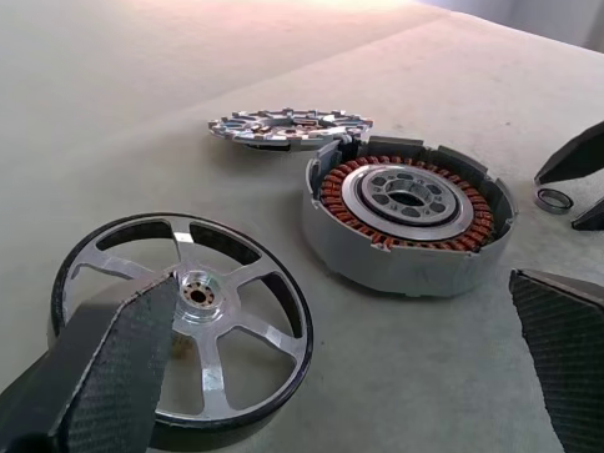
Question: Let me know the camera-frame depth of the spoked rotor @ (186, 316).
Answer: Its depth is about 144 mm.

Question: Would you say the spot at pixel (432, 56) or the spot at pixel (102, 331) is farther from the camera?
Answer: The spot at pixel (432, 56).

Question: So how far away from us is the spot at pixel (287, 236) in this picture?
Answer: The camera is 227 mm from the spot at pixel (287, 236).

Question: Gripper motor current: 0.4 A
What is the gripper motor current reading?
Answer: The gripper motor current is 0.4 A.

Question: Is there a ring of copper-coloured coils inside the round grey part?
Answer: Yes, copper-coloured coils form a ring inside the round grey part.

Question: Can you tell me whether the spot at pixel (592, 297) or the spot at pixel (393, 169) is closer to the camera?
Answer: Closer: the spot at pixel (592, 297)

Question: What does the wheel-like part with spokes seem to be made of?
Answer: Its spokes and hub seem to be made of shiny, silvery metal.

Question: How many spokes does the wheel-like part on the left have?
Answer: Five spokes

